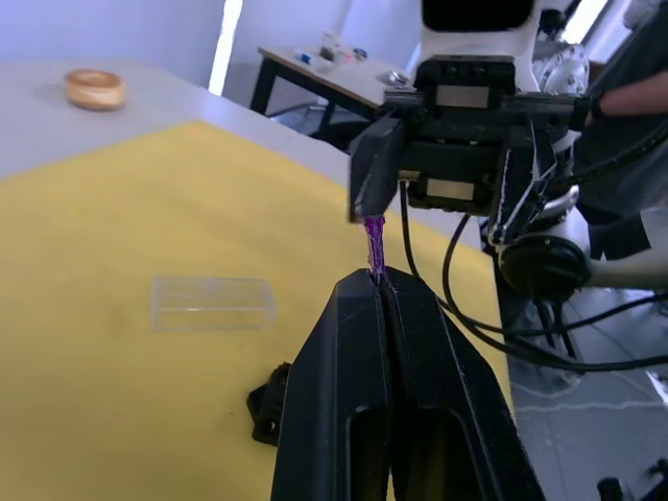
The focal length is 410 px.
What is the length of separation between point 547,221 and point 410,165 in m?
0.187

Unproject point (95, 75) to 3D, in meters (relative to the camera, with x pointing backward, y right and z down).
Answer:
(-0.605, -0.355, -0.250)

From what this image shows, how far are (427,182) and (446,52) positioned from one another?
0.052 metres

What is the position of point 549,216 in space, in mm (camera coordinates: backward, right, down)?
(-310, 162, -21)

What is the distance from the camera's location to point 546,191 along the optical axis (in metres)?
0.135

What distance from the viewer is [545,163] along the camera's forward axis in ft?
0.437

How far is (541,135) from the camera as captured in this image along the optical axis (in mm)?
142

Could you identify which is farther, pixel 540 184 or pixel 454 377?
pixel 540 184

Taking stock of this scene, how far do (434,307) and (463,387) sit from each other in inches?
0.68

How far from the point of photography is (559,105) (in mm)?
145

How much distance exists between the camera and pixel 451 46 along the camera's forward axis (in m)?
0.164

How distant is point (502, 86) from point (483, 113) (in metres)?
0.012

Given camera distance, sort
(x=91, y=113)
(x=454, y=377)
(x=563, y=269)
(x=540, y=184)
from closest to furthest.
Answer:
(x=454, y=377), (x=540, y=184), (x=563, y=269), (x=91, y=113)

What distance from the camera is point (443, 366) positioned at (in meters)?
0.063

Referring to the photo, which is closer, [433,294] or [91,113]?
[433,294]

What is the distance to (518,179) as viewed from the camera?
128mm

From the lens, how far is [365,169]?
0.138 m
